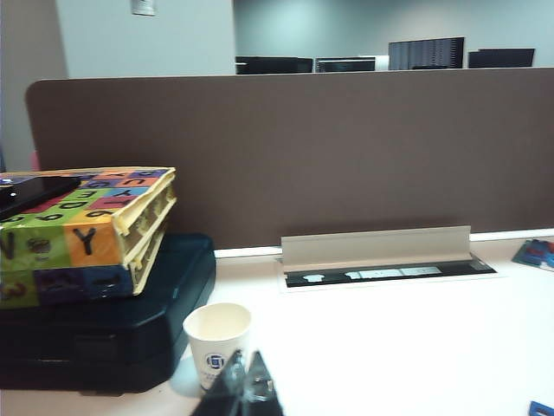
How far forward, along the gripper's axis, is the cup from the tips of the jaws? Say it as you would aloud. Answer: nine inches
